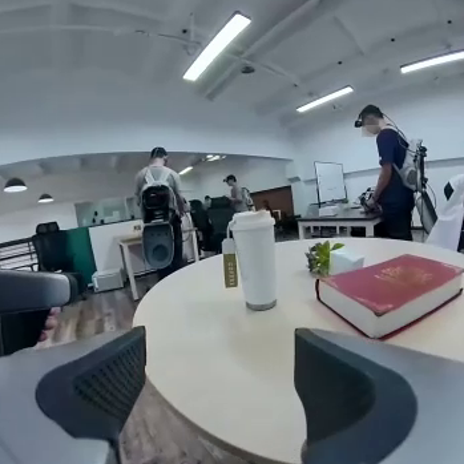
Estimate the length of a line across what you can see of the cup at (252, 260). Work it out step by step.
Actual span ≈ 7.3 cm
Opposite edges: (237, 261), (274, 260)
Span in pixels = sqrt((274 - 237)^2 + (261 - 260)^2) = 37 px
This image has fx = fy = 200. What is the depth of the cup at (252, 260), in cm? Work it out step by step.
Depth = focal length * actual span / span in pixels = 200 * 7.3 / 37 = 39.5 cm
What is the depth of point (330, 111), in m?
4.273
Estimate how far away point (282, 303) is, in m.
0.408
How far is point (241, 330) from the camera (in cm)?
33.9
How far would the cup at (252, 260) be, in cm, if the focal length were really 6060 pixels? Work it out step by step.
Depth = focal length * actual span / span in pixels = 6060 * 7.3 / 37 = 1195.6 cm
